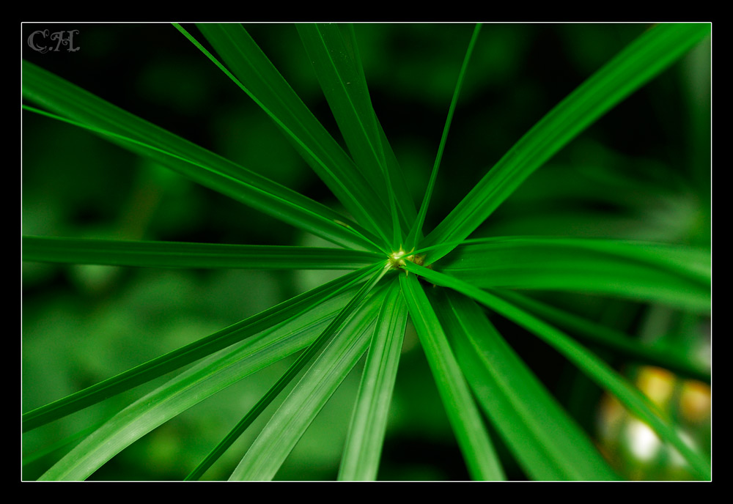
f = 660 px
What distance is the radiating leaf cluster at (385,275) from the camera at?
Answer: Close to 19.0 cm.
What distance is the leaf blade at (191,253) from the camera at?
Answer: Close to 17.9 cm.
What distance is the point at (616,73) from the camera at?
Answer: Close to 14.9 cm.
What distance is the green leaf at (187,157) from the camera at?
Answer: Close to 18.4 cm.
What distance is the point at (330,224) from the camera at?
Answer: Close to 19.1 cm.
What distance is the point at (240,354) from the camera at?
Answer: Close to 18.6 cm.
